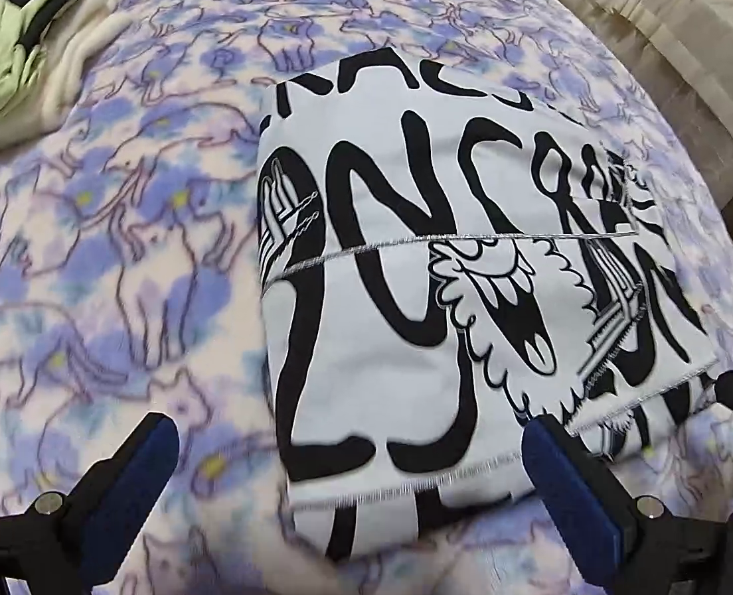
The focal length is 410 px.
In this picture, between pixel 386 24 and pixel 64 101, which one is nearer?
pixel 64 101

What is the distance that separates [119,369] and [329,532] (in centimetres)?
14.5

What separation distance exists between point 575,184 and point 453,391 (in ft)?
0.587

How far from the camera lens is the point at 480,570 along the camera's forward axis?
18.1cm

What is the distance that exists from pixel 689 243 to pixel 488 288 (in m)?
0.319

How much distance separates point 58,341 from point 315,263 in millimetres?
164

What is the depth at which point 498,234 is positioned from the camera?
8.06 inches

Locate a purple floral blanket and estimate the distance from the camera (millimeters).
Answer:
[81,249], 220 millimeters

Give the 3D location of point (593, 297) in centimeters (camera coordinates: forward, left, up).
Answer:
(20.7, -12.9, 0.0)

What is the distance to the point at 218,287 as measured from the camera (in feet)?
0.754

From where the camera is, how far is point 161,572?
0.152 metres

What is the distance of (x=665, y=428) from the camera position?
0.190 metres

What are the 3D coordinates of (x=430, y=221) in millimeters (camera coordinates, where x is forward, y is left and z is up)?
(198, -32, 37)

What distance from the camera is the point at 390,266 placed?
183 millimetres

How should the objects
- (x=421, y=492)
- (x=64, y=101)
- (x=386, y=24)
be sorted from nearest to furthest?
(x=421, y=492) → (x=64, y=101) → (x=386, y=24)

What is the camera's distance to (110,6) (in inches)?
13.33

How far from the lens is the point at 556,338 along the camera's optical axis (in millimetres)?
194
